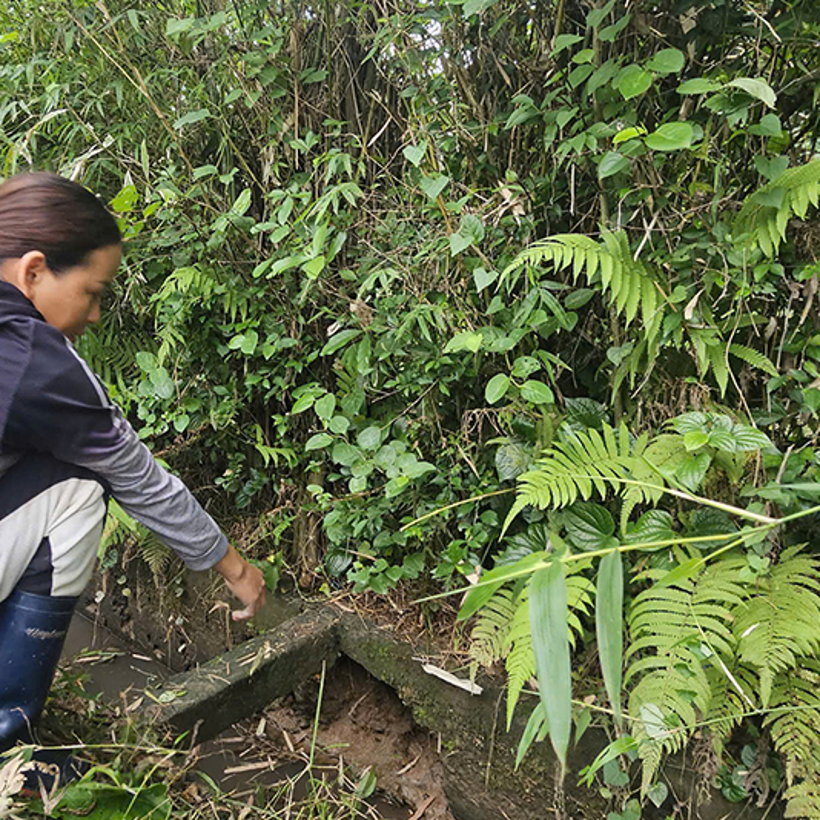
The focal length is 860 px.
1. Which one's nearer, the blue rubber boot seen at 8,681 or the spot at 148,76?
The blue rubber boot seen at 8,681.
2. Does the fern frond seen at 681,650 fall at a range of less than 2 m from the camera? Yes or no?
Yes.
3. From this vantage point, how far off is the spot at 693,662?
1.17 m.
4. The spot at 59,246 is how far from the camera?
1.37 m.
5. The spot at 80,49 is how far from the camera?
1.78 m.
